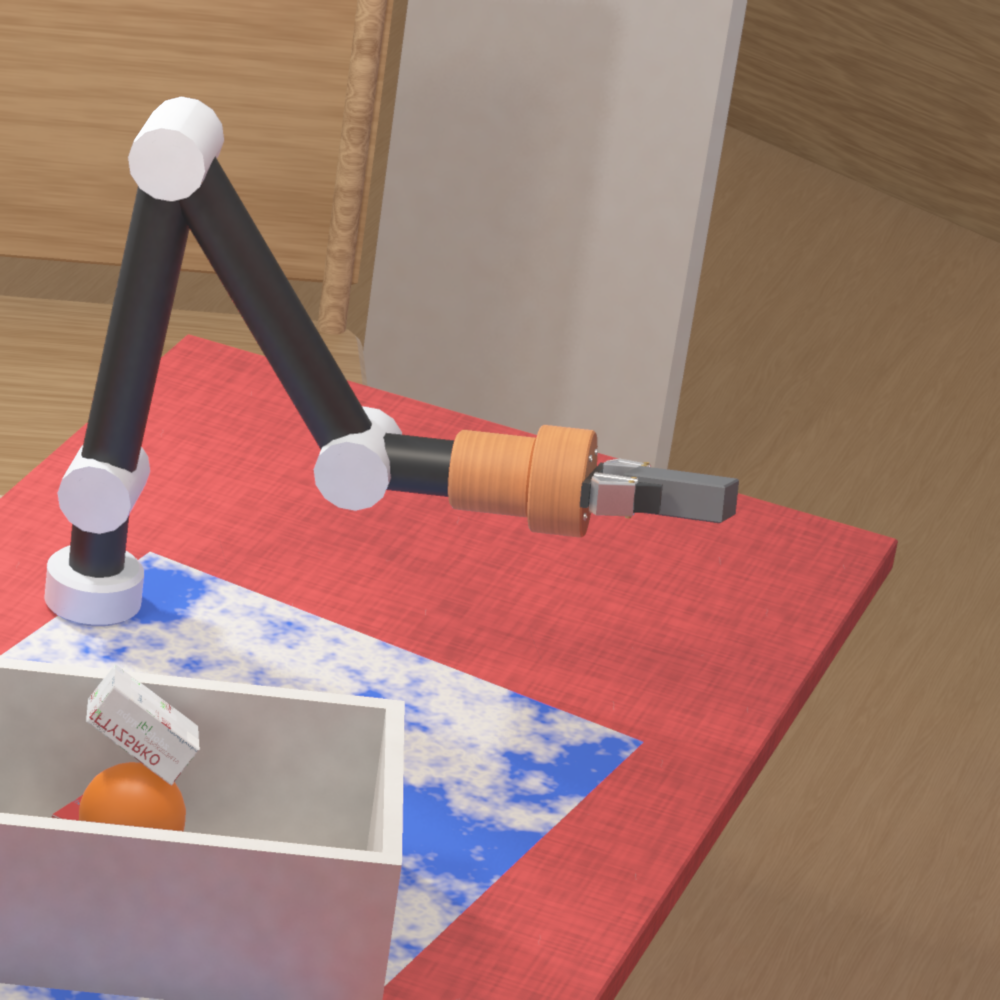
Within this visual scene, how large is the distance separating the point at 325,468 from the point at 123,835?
449 mm

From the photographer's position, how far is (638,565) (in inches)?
124.39

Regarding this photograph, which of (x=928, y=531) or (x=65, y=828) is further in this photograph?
(x=928, y=531)

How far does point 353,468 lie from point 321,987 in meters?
0.455

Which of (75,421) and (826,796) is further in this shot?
(826,796)

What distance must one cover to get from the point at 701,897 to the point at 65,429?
810mm

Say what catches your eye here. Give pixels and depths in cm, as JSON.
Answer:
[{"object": "block", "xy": [692, 493], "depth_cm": 284.5}]

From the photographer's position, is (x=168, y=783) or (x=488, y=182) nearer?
(x=168, y=783)

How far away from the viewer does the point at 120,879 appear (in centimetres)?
252.1

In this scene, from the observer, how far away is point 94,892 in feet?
8.285

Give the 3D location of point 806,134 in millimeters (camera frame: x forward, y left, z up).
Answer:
(5693, -434, 517)

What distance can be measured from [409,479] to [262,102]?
3.396 ft

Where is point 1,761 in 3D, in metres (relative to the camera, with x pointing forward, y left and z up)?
(2.699, 0.335, -0.176)

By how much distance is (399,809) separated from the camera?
2575mm

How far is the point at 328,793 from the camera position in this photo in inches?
106.87

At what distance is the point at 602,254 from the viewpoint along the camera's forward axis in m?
4.476

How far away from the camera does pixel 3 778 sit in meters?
2.706

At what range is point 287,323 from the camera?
111.95 inches
